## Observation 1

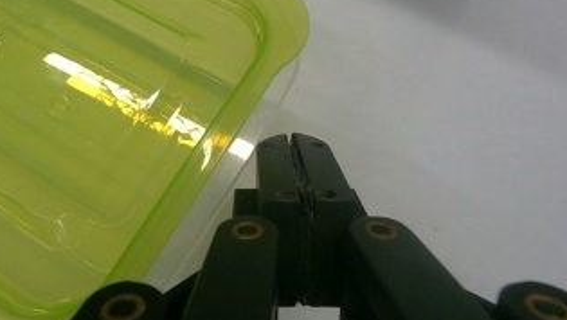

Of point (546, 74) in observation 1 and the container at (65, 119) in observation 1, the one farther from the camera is point (546, 74) in observation 1.
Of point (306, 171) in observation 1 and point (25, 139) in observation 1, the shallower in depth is point (306, 171) in observation 1.
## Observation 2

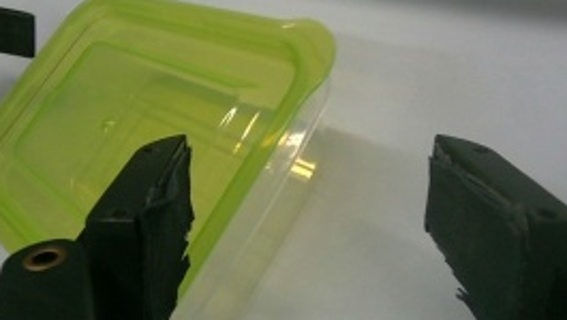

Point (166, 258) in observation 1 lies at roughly 126 mm from the camera.
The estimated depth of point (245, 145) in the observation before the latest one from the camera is 147 mm.
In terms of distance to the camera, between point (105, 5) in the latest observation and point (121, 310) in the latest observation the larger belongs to point (105, 5) in the latest observation.
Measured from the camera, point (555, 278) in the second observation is 70 mm away.
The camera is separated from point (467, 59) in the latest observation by 172 mm.
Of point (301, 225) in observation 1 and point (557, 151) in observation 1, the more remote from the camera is point (557, 151) in observation 1.
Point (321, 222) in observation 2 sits 170 mm from the camera.
